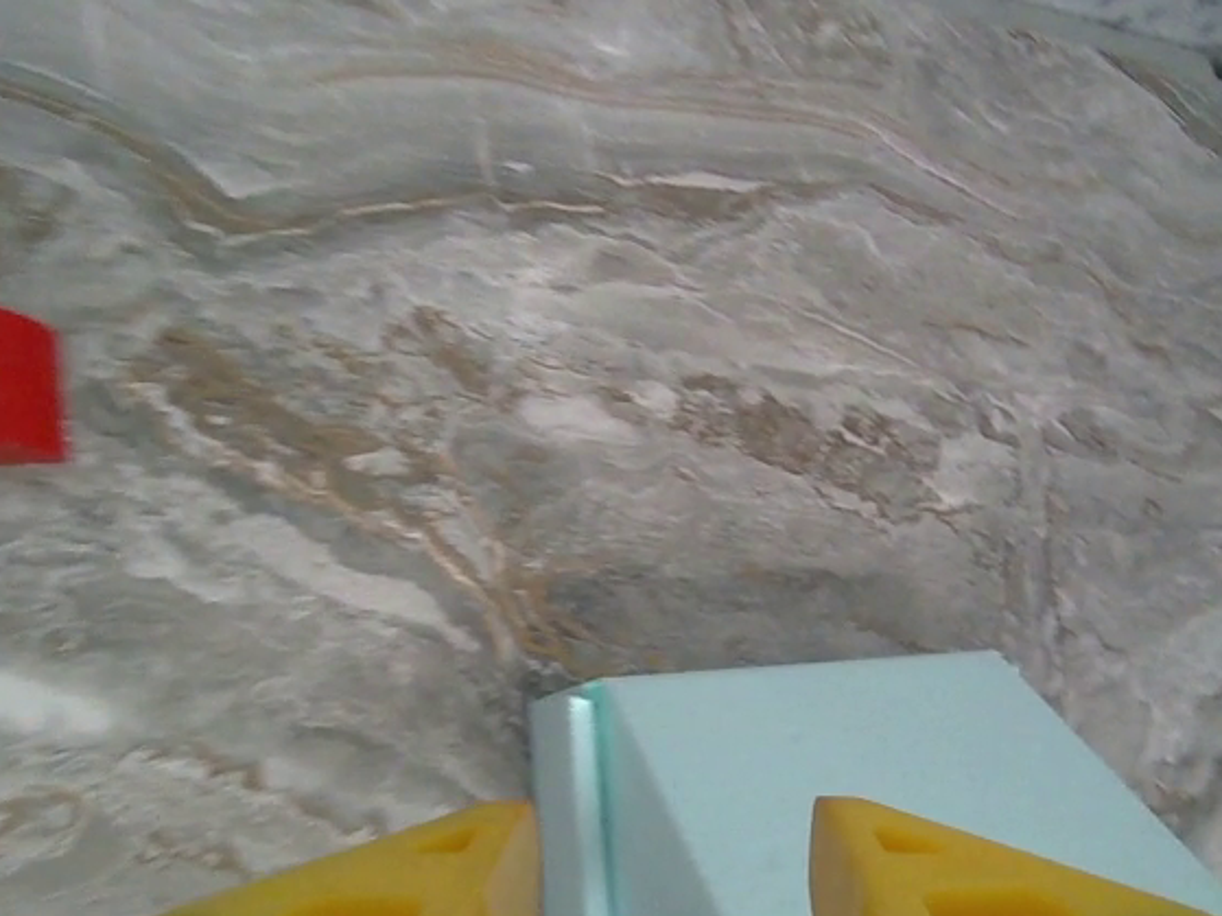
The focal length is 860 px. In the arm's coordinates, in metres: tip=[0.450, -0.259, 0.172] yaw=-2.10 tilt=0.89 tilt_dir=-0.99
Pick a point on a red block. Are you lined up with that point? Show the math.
Red block: pixel (5, 377)
Where the gripper would land if it went straight down: (390, 827)
Offset right in the image ~ -0.097 m
Offset up in the image ~ 0.094 m
Image right, in the arm's axes = (cos(yaw), sin(yaw)) = (cos(-2.10), sin(-2.10)) = (-0.505, -0.863)
Image up, in the arm's axes = (-sin(yaw), cos(yaw)) = (0.863, -0.505)
Move = offset right * image right + offset up * image up = -0.097 * (-0.505, -0.863) + 0.094 * (0.863, -0.505) = (0.130, 0.036) m
Goal = tip + move = (0.450, -0.259) + (0.130, 0.036) = (0.580, -0.223) m
Length of the move = sqrt(0.130**2 + 0.036**2) = 0.135 m
Lined up (within 0.02 m)? 0.135 >= 0.02, so no
